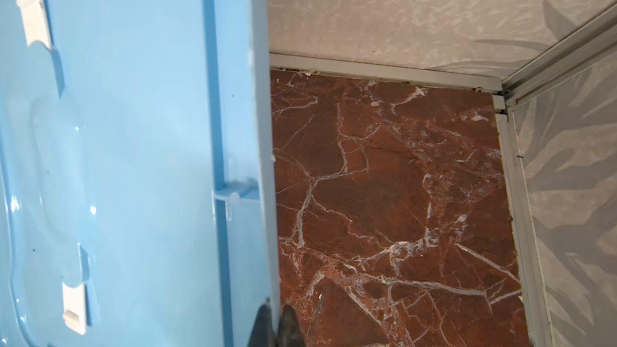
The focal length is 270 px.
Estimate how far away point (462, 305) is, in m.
0.32
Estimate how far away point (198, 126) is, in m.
0.10
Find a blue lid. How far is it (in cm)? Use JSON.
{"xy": [103, 141], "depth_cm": 12.9}
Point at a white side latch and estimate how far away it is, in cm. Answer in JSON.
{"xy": [73, 295], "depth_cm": 15.3}
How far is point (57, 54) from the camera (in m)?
0.13
